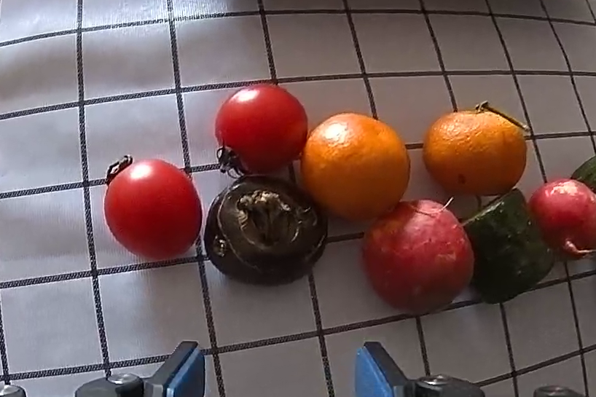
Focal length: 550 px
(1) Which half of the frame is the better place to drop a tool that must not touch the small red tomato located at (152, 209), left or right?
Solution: right
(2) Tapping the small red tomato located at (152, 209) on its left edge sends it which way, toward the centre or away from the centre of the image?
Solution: toward the centre
